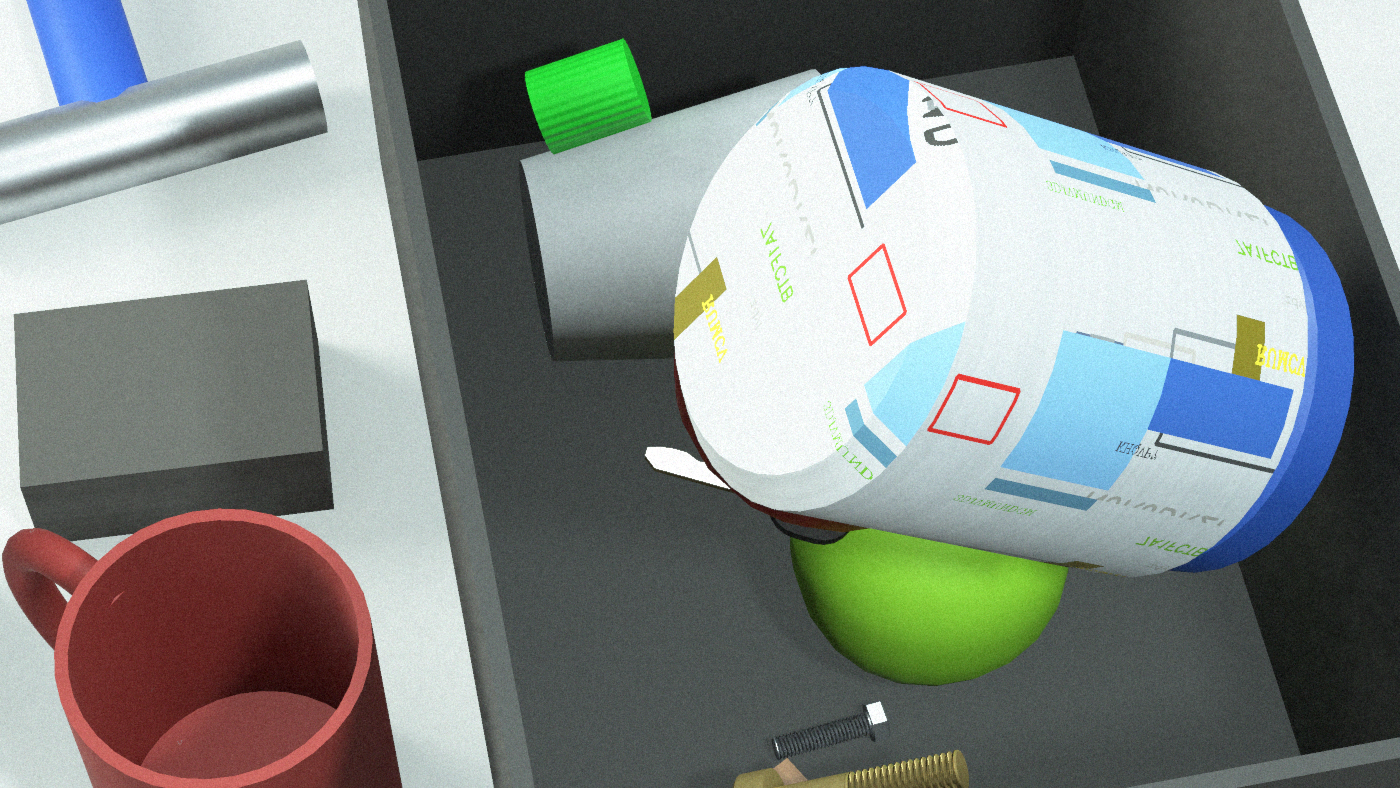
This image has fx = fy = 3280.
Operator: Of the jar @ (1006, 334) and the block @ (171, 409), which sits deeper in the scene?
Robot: Of the jar @ (1006, 334) and the block @ (171, 409), the one farther from the camera is the block.
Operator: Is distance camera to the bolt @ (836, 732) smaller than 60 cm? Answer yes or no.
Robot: No
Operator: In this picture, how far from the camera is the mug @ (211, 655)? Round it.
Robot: The mug @ (211, 655) appears at a camera distance of 80 cm.
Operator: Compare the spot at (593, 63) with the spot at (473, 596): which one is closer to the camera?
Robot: When the spot at (593, 63) and the spot at (473, 596) are compared by distance to the camera, the closer is the spot at (473, 596).
